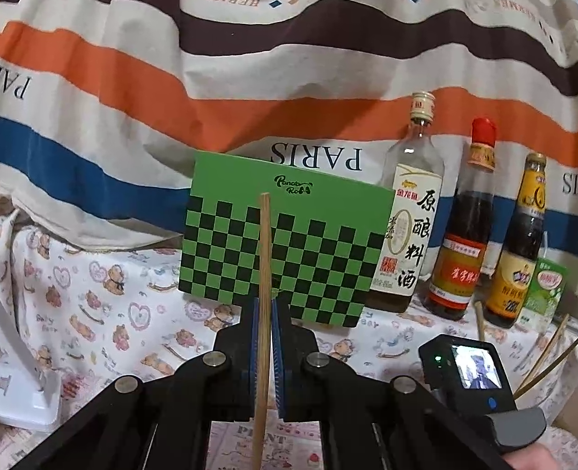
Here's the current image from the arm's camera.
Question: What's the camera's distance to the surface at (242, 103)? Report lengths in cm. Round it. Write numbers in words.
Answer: twenty-eight centimetres

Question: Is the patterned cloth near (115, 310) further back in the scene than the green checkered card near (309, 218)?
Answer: yes

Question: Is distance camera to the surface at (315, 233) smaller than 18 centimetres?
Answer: no

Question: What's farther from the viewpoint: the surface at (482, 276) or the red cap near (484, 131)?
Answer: the surface at (482, 276)

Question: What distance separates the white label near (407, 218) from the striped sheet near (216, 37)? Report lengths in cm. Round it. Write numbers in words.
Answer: thirty-one centimetres

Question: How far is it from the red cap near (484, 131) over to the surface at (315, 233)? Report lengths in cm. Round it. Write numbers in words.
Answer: twenty-seven centimetres

